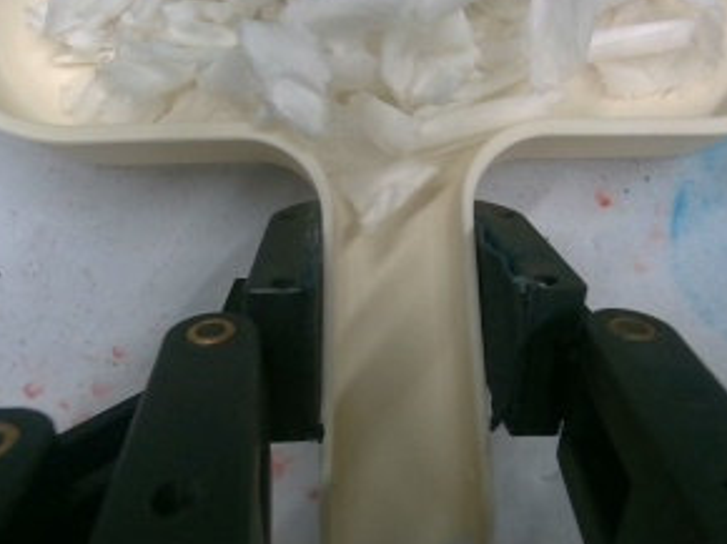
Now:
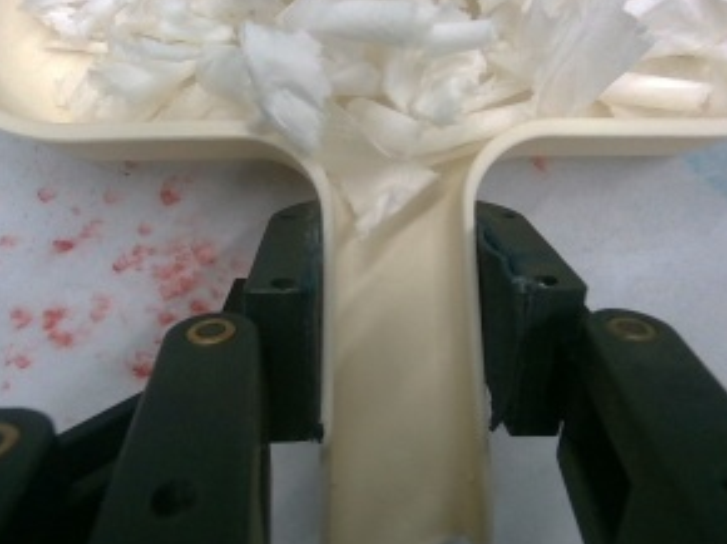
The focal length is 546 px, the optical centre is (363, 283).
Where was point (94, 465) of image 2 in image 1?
on the gripper
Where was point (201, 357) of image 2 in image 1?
on the gripper
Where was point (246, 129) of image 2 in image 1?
moved
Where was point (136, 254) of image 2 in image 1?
hidden
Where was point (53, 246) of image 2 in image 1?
hidden
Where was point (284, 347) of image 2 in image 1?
on the gripper
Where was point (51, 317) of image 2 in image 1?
hidden
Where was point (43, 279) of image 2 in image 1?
hidden
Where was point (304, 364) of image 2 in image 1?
on the gripper
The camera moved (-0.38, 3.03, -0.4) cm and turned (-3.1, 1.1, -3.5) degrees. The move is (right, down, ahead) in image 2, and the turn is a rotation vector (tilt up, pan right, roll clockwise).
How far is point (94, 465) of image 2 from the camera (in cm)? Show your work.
In image 1: it moves with the camera, so can't triangulate
Estimated depth: about 6.2 cm
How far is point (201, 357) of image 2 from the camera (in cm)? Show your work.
In image 1: it moves with the camera, so can't triangulate
Estimated depth: about 6.5 cm
